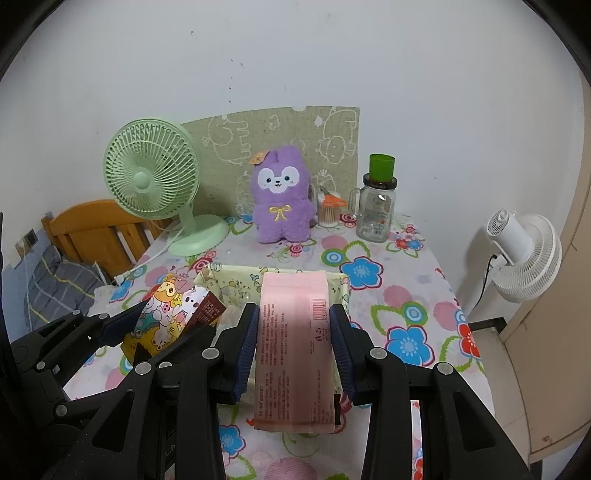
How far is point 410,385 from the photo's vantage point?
0.062m

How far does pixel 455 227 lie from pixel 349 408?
24.87 inches

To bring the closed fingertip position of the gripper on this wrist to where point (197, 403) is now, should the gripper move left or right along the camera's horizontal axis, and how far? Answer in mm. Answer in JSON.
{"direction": "left", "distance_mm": 29}

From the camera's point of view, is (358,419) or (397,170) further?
(397,170)

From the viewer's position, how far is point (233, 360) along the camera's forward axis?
0.243ft

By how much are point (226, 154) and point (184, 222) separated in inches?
7.95

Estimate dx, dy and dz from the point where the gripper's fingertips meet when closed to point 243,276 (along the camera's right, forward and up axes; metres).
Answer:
(-0.068, 0.168, 0.005)

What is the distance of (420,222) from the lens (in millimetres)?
591

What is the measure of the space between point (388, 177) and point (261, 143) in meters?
0.307

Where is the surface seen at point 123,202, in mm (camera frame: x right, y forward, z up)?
(-358, 371, 105)

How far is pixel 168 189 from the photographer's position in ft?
1.179

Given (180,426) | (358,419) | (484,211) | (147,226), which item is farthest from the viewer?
(147,226)

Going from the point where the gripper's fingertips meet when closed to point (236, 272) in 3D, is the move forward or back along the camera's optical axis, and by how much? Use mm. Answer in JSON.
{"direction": "forward", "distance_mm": 167}

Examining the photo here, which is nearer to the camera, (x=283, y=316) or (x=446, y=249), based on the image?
(x=283, y=316)

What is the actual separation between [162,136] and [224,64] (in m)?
0.262

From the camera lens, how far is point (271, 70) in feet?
1.282

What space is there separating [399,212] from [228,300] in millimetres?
504

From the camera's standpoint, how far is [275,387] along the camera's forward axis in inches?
3.76

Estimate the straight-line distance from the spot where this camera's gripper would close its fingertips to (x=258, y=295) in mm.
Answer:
190

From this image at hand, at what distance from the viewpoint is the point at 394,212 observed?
583 mm

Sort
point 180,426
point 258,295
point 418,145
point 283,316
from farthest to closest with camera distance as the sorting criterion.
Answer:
point 418,145 → point 258,295 → point 283,316 → point 180,426

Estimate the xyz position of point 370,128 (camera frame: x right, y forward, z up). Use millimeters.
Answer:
(181, 459, 295)

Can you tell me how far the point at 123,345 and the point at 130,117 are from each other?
2.190 feet

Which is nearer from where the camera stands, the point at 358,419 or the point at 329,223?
the point at 358,419

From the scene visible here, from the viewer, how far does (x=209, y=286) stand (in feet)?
0.985

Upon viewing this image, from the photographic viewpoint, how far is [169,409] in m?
0.062

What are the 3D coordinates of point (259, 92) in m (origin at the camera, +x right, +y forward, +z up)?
(-0.079, 0.426, 0.369)
